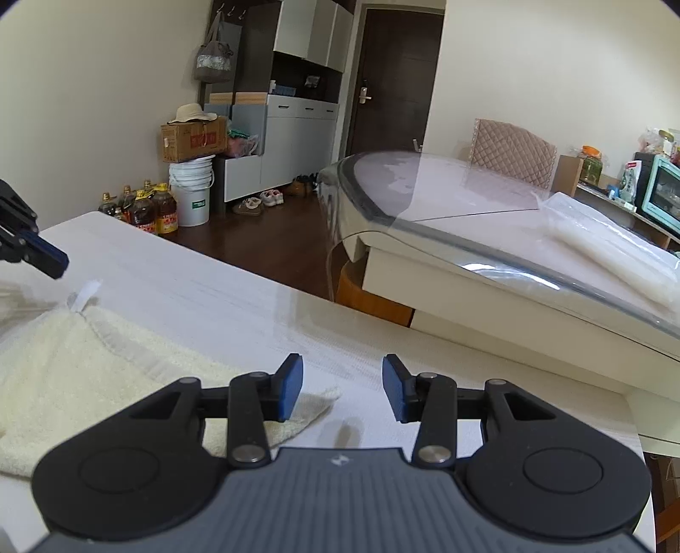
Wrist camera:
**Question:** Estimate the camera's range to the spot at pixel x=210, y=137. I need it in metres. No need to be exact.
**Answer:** Approximately 1.8 m

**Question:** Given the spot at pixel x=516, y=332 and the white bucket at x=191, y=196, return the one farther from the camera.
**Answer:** The white bucket at x=191, y=196

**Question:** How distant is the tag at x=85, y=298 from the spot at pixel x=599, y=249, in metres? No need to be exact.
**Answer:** Approximately 0.5 m

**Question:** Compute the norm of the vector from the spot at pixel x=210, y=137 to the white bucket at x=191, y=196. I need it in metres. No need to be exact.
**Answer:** Approximately 0.4 m

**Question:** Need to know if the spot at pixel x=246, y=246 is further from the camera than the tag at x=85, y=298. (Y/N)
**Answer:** Y

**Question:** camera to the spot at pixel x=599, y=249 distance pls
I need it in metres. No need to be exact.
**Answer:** Approximately 0.2 m

